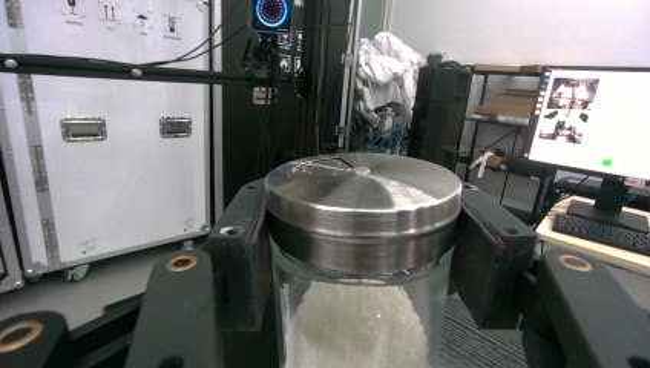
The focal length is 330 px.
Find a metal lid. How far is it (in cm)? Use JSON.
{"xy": [364, 207], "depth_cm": 7.0}
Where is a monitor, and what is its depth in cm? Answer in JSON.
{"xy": [587, 138], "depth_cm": 112.8}
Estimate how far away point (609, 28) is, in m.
2.182
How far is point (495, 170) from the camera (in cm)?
265.9
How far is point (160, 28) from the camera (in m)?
1.530
